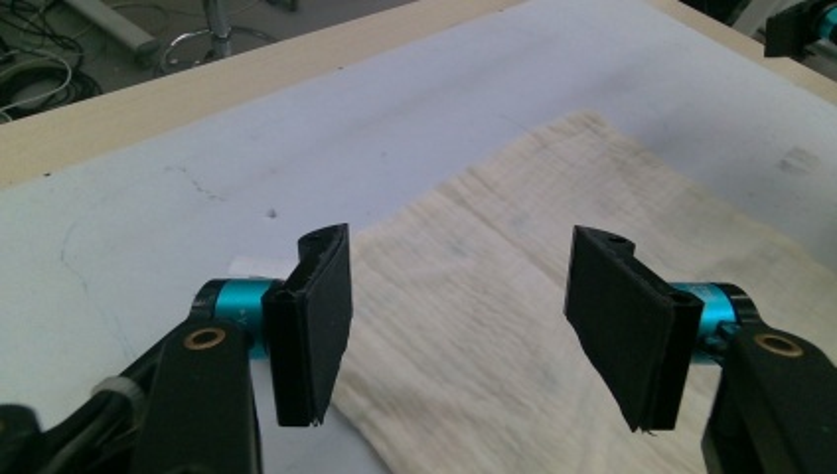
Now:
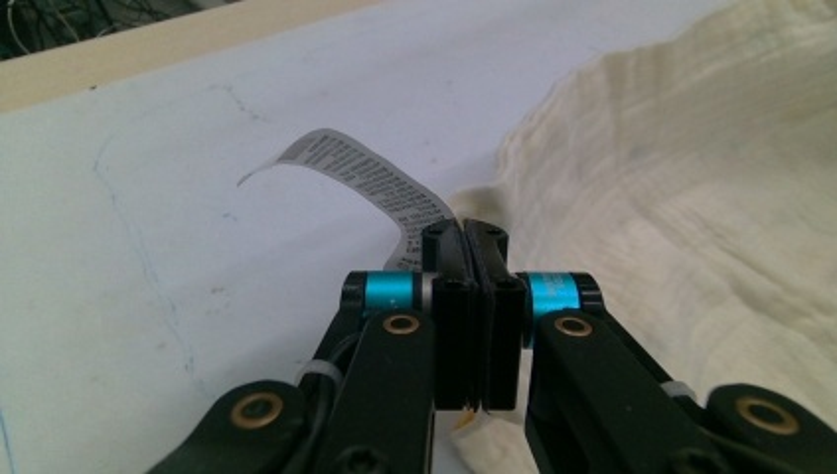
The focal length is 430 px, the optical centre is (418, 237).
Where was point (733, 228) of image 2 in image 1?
hidden
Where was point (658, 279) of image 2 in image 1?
[558, 319]
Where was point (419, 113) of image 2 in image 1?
[359, 185]
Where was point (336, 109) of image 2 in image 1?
[286, 185]
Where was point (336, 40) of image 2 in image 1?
[280, 116]
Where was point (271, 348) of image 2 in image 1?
hidden
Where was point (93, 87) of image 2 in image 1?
[48, 174]
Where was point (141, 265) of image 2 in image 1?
[121, 349]
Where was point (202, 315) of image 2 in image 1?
hidden
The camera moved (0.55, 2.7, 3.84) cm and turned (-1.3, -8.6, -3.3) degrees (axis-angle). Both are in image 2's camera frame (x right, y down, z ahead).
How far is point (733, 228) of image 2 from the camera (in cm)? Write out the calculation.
In image 1: hidden, so can't triangulate
Estimated depth ≈ 20.2 cm
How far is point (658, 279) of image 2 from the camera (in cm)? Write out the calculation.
In image 1: (558, 319)
Lens distortion: small
With the camera's turn undone = (558, 319) rotated by (1.3, 8.6, 3.3) degrees = (628, 324)
Disparity in y = 324 - 279 = 45 px
Pixels from centre = 324 - 237 = 87 px
Depth = (focal length × move down - pixels from centre × move ahead) / disparity = (430 × 2.7 - 87 × 3.84) / 45 = (1161 - 334.08) / 45 = 826.92 / 45 = 18.4 cm
